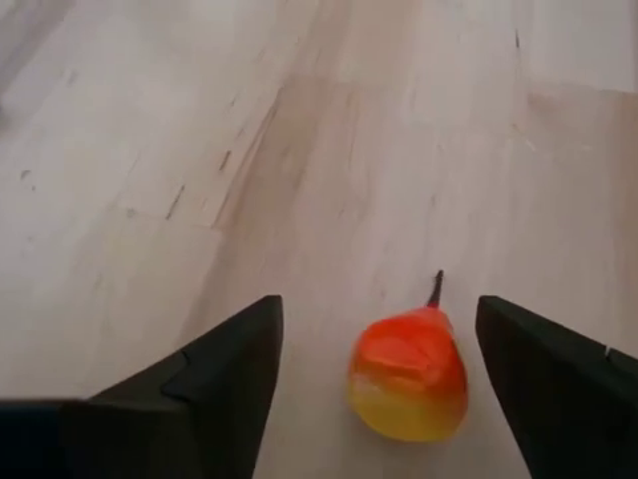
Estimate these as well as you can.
Q1. I want to know how far the small orange toy fruit at (407,367) is from the camera.
A: 9.9 cm
B: 6.3 cm
A1. A

Q2. In tool terms, how much left/right and up/down until the tool tip points at the small orange toy fruit at (407,367)?
A2. 0.5 cm to the right and 0.5 cm down

